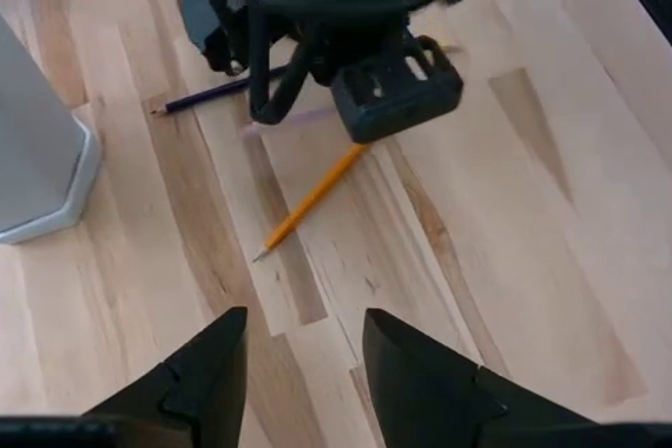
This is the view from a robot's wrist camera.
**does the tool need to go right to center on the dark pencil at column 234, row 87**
No

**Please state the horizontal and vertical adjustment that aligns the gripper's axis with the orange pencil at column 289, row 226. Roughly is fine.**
Right by 2 mm; down by 44 mm

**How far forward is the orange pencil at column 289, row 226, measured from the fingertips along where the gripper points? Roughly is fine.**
237 mm

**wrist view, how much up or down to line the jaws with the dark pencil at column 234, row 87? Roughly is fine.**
Up by 58 mm

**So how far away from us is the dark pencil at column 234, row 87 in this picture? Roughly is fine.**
382 mm

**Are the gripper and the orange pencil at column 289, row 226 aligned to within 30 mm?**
No

